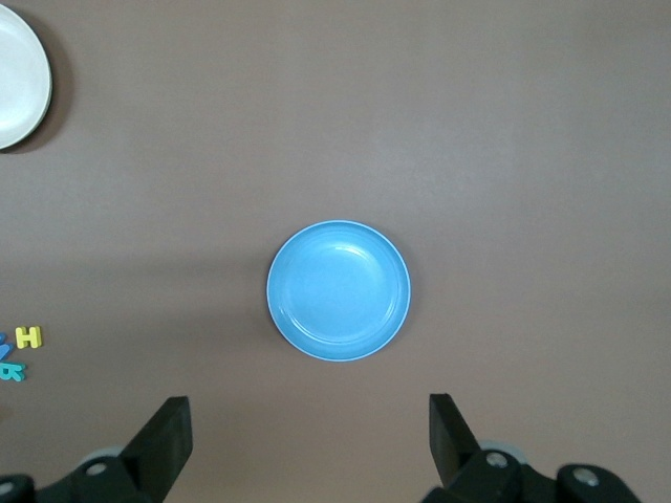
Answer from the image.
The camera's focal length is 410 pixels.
How far ahead of your fingertips is the blue plate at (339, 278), counting only the way the gripper faces? 16.2 inches
left or right for the blue plate Right
